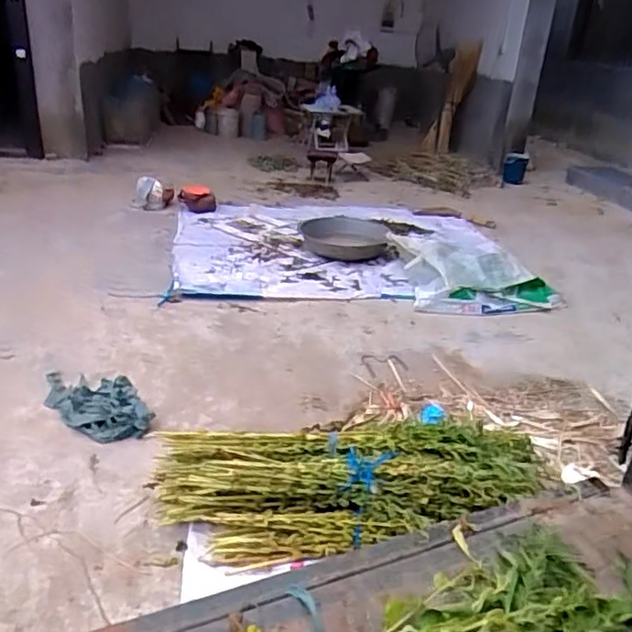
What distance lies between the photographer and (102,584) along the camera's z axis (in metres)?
1.538

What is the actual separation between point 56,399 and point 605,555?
6.114 feet

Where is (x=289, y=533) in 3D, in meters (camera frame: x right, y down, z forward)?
(-0.070, 0.585, 1.631)

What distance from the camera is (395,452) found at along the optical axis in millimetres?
1791

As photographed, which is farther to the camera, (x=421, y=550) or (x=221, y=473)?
(x=221, y=473)

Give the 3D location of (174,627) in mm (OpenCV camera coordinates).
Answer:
(-198, 436, 848)

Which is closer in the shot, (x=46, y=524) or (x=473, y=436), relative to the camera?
(x=46, y=524)

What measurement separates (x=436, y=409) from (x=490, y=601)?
136.6 cm

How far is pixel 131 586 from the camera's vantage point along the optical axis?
1.558 m

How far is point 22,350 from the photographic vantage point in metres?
2.666

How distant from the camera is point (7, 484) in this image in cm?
186.5

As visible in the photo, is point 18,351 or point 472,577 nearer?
point 472,577

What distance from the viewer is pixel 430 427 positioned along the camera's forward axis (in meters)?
1.939

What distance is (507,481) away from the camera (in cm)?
180.0

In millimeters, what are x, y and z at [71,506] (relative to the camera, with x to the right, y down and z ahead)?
(-713, 555, 1772)

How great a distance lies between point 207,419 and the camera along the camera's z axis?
2.189 meters

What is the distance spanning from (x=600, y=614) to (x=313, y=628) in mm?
434

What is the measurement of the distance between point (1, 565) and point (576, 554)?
1.414 metres

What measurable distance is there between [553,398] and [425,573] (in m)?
1.713

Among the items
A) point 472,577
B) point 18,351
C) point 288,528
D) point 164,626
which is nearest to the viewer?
point 164,626

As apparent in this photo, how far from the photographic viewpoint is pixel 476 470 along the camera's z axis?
180.1 cm

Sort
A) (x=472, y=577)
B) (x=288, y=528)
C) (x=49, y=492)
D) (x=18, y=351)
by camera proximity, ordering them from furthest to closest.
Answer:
1. (x=18, y=351)
2. (x=49, y=492)
3. (x=288, y=528)
4. (x=472, y=577)

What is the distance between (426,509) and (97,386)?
130.9 centimetres
